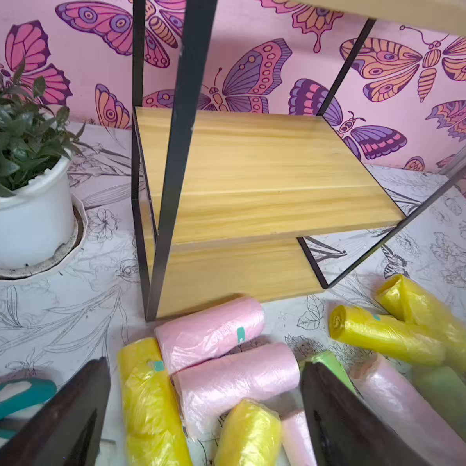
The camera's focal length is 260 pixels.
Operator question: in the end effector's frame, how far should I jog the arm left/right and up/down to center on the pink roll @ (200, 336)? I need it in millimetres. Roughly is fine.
The in-plane displacement from the gripper axis to the pink roll @ (200, 336) amounts to 9 mm left and 160 mm down.

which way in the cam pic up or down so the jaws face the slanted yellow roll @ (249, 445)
For the fingers to point right at the slanted yellow roll @ (249, 445), the wrist-cam view says move down.

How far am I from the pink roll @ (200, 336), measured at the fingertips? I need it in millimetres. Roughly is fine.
The Euclidean distance from the gripper fingertips to the pink roll @ (200, 336) is 226 mm.

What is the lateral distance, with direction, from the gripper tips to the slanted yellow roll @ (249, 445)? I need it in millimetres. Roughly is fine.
Laterally, the slanted yellow roll @ (249, 445) lies away from the gripper tips by 41 mm right.

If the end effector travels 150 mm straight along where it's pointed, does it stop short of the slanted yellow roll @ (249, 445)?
no

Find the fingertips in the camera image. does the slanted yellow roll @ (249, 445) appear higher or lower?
The slanted yellow roll @ (249, 445) is lower in the camera image.

